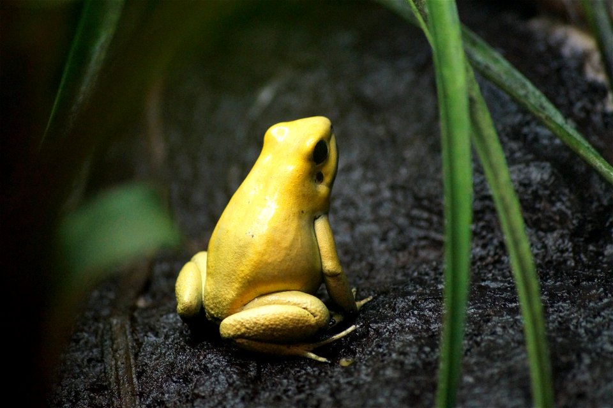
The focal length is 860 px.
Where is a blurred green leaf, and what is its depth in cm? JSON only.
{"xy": [114, 230], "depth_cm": 12.0}
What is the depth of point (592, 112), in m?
0.112
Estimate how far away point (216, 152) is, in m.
0.142
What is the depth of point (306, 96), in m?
0.139
